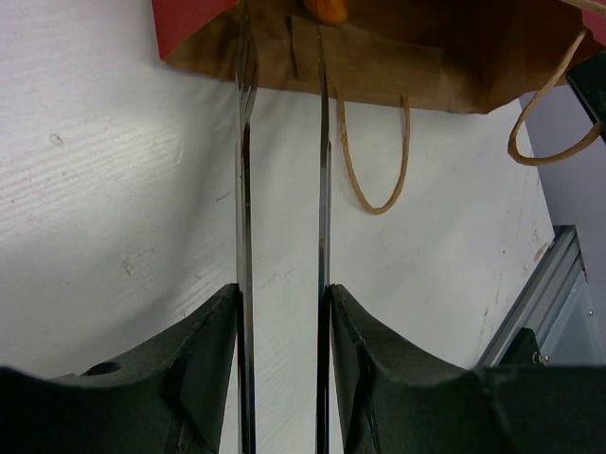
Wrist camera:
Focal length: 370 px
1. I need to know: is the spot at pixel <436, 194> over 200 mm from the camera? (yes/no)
Yes.
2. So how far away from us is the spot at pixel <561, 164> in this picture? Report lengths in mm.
497 mm.
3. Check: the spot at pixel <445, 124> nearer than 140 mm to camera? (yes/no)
No.
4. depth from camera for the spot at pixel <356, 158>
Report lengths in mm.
274 mm.
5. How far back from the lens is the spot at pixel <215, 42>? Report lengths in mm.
203 mm.
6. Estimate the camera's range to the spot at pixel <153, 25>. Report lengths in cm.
18.8 cm.
